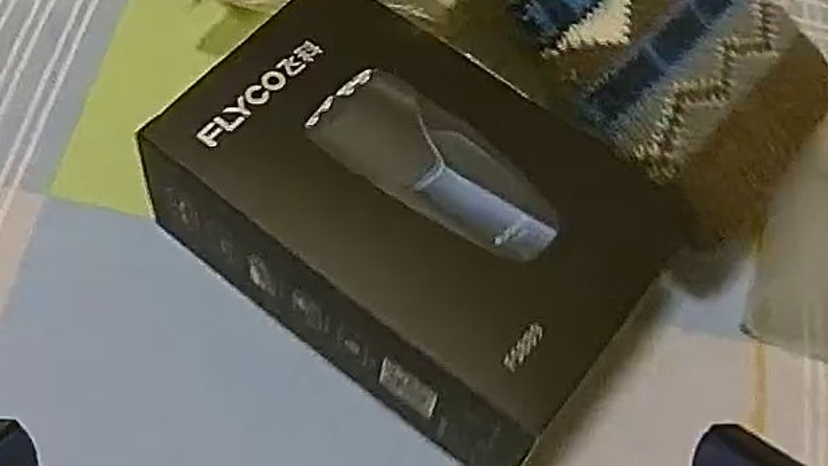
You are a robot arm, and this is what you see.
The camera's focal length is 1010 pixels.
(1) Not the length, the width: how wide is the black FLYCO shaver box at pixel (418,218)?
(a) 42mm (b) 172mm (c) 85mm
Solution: (c) 85mm
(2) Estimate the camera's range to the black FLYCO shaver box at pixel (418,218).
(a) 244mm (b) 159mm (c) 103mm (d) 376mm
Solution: (a) 244mm
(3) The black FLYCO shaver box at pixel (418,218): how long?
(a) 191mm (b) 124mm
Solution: (b) 124mm
